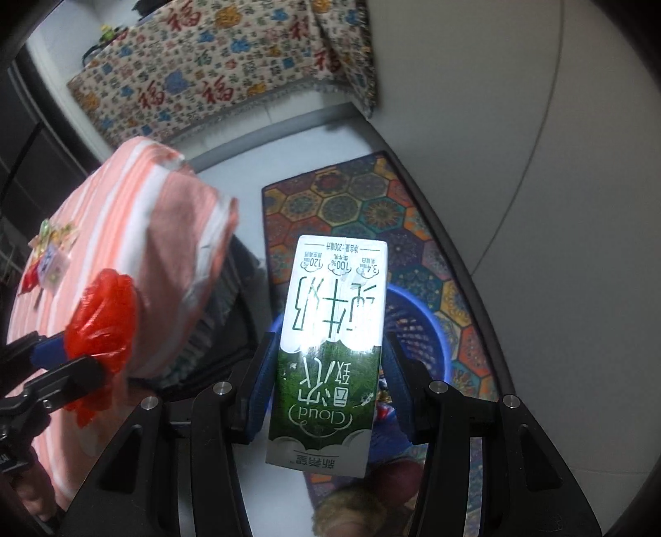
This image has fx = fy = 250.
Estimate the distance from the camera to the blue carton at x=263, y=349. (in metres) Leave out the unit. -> not in the image
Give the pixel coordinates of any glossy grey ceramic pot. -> not in view
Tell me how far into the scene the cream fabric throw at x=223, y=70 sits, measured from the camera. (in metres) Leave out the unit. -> 0.602
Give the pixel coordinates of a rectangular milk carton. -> x=330, y=351
